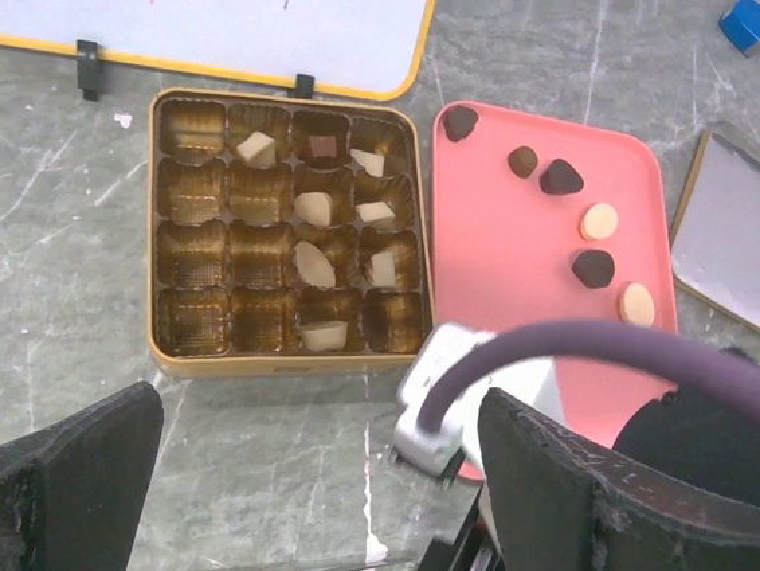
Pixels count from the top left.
(1) To blur out the chocolate at (561, 182) for privacy, which half of the image should I blur, left or right?
1. left 2. right
Solution: 2.
(2) Seen from the wrist camera, should the robot steer its gripper left or right to retreat from the chocolate at (561, 182)?
1. left 2. right
Solution: 1.
(3) To push the pink tray at (506, 227) off the farther of the photo's left and right edges, which side of it do I poke, left or right?
1. left 2. right
Solution: 2.
